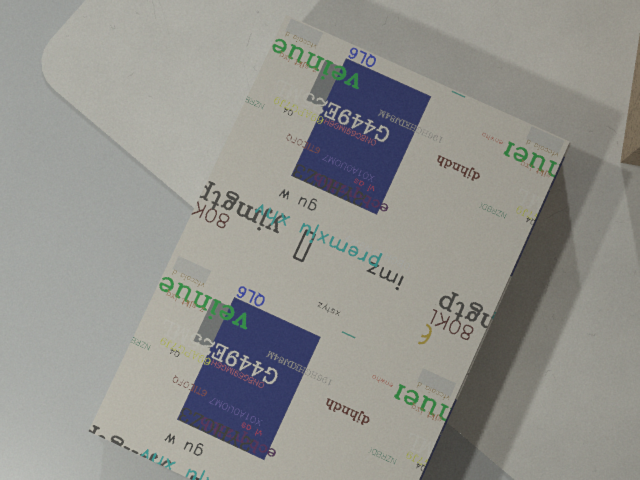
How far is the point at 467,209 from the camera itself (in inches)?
23.62

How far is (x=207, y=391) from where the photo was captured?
0.59 meters

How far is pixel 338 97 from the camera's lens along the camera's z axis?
60.6cm

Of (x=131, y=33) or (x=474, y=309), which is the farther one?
(x=131, y=33)

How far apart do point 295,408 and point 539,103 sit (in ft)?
0.59

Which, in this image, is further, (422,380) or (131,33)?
(131,33)

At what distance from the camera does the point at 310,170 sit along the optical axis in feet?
1.98

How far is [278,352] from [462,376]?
0.260 ft

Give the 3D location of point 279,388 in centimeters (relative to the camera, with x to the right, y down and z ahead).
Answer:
(-1.7, 6.3, 59.1)

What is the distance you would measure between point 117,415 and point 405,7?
227 mm

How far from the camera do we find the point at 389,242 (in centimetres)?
59.8

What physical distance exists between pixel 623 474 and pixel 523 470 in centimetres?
4.4

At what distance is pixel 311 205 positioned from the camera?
1.970 ft

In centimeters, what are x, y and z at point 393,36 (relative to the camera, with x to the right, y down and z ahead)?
(3.4, -9.4, 63.8)

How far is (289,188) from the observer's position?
601 mm

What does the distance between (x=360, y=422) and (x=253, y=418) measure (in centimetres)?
4.6

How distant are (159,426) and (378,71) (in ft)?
0.59

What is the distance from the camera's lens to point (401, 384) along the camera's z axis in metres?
0.59

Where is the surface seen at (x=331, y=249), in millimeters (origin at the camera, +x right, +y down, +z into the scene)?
(5, 4, 598)

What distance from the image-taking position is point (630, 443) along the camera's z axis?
2.021 feet
